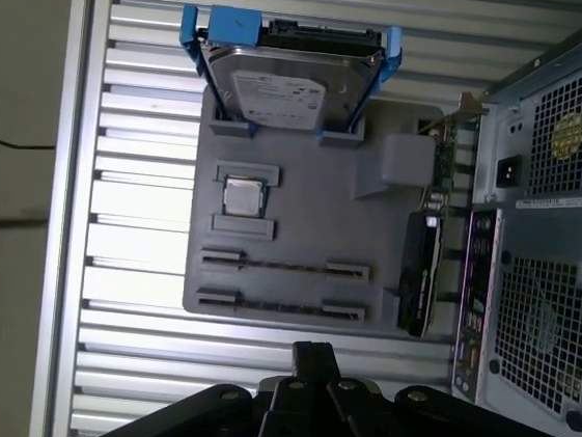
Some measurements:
what is distance between the point at (x=240, y=182) and the holder located at (x=294, y=236)
A rough figure will do. Use a full sentence.
Measured point to point, the point at (x=240, y=182) and the holder located at (x=294, y=236) are 67 millimeters apart.

How far is the small square chip located at (x=243, y=195) to the point at (x=579, y=221)? A rough figure will do. Use a full sentence.
In the real scene, the small square chip located at (x=243, y=195) and the point at (x=579, y=221) are separated by 240 millimeters, point to point.

Identify the one closer to the camera: the holder located at (x=294, y=236) or the point at (x=501, y=245). Use a full sentence.
In this photo, of the holder located at (x=294, y=236) and the point at (x=501, y=245), the one closer to the camera is the point at (x=501, y=245).

Tell me the distance from the viewpoint to the point at (x=579, y=221). A rough figure will do. Use a full sentence.
Seen from the camera, the point at (x=579, y=221) lies at a depth of 235 millimeters.

How far off is the small square chip located at (x=243, y=195) from whoever took this picture? A rough figure will do. Use a full sentence.
The depth of the small square chip located at (x=243, y=195) is 356 millimeters.

Is the point at (x=280, y=335) at a shallower depth than the point at (x=287, y=435)? (Y/N)
N

What distance separates the point at (x=240, y=182) from the camera? A rough figure will do. Use a full sentence.
In this image, the depth of the point at (x=240, y=182) is roughly 354 millimeters.

The point at (x=339, y=23) is how far from the camera? A rough figure will do. Use a full sentence.
The image puts the point at (x=339, y=23) at a depth of 376 millimeters.

